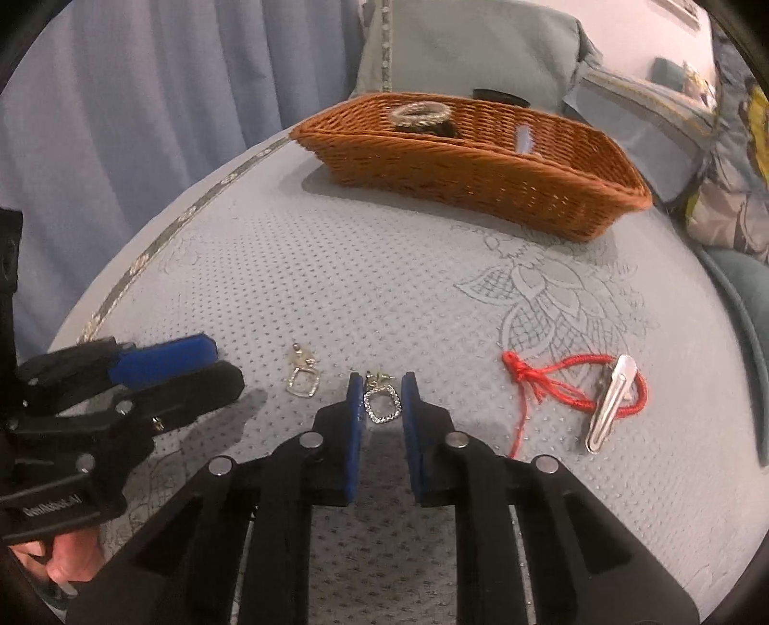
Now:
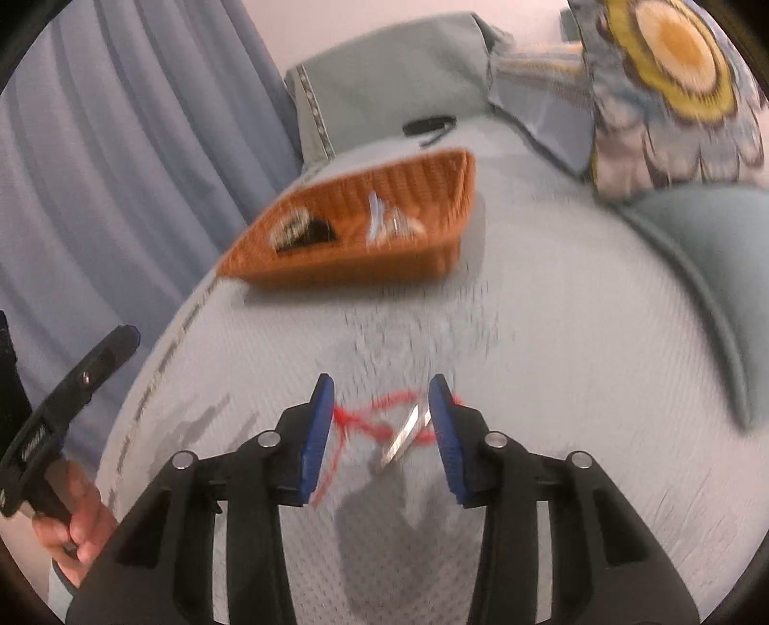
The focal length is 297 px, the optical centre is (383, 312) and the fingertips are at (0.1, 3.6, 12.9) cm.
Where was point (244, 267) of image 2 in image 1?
[343, 131]
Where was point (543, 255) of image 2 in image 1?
[658, 260]
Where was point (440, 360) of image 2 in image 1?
[611, 329]
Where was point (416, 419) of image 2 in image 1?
[619, 388]
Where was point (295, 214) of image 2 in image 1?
[431, 103]
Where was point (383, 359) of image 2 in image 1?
[550, 306]
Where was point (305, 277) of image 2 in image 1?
[423, 174]
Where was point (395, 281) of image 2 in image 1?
[538, 226]
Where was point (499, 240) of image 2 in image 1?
[624, 231]
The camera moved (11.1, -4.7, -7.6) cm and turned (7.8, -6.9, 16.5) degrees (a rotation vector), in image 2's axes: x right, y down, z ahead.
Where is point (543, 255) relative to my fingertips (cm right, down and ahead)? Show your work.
In image 1: (658, 260)
Lens distortion: too large to triangulate
Estimated depth: about 23.6 cm
Right of the camera: about 14.4 cm
Down from the camera: about -5.2 cm
Offset = (right, down, depth) - fingertips = (14.4, -5.2, 23.6) - (0.1, 3.6, 12.9) = (14.3, -8.8, 10.7) cm
Between the fingers? no
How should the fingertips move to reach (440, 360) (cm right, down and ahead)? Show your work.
In image 1: (611, 329)
Lens distortion: too large to triangulate
Estimated depth: about 19.5 cm
Right of the camera: about 3.8 cm
Down from the camera: about 3.3 cm
Offset = (right, down, depth) - fingertips = (3.8, 3.3, 19.5) - (0.1, 3.6, 12.9) = (3.7, -0.3, 6.6) cm
Between the fingers? no
